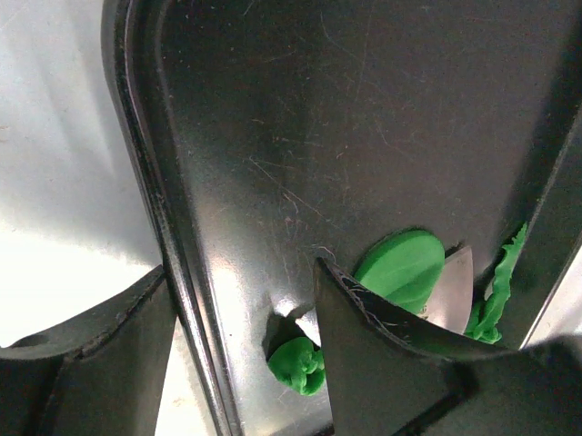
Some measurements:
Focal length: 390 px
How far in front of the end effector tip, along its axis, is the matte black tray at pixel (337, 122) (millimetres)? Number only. 38
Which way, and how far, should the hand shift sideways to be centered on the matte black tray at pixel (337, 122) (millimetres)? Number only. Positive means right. 35
